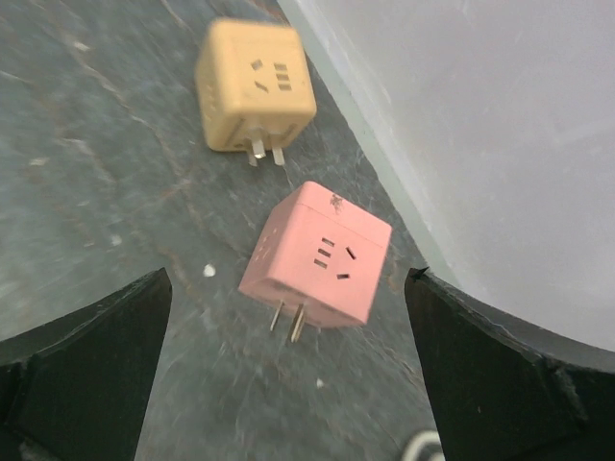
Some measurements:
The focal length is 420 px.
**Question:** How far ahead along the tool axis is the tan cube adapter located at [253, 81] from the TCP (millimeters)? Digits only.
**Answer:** 124

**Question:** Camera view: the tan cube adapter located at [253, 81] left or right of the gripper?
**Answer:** left

